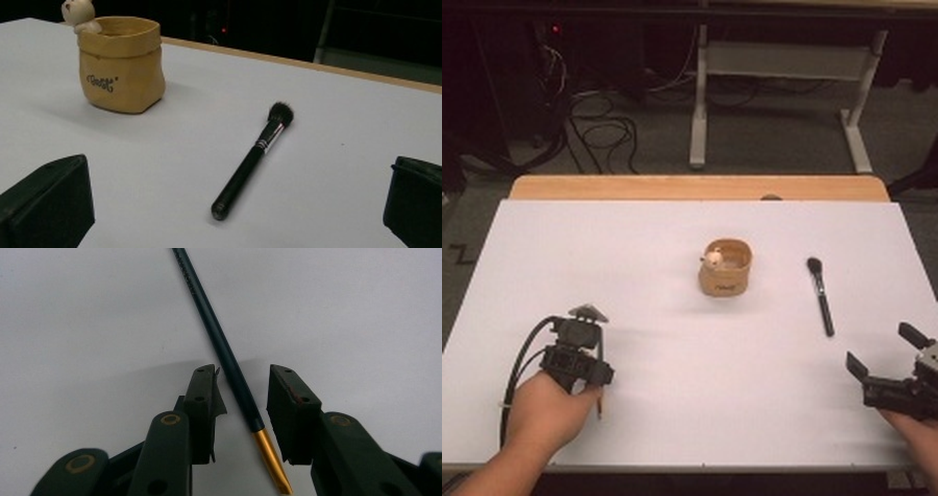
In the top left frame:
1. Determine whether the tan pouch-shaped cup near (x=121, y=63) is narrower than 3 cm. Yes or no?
no
